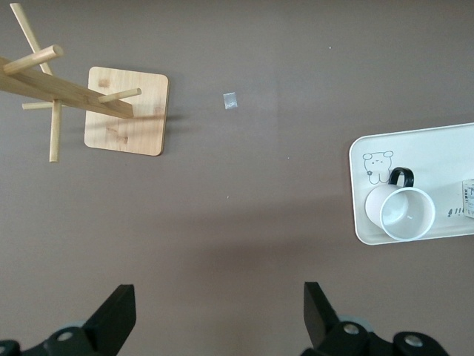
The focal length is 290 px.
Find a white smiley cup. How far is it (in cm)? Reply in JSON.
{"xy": [402, 211], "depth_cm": 57.2}
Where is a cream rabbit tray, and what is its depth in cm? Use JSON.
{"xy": [438, 153], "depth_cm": 55.6}
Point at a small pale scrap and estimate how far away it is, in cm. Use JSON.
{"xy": [229, 98], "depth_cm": 56.2}
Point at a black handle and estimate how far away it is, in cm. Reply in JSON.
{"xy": [409, 178], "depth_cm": 54.3}
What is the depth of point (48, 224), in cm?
60.5
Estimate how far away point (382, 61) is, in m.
0.543
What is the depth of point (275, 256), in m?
0.592
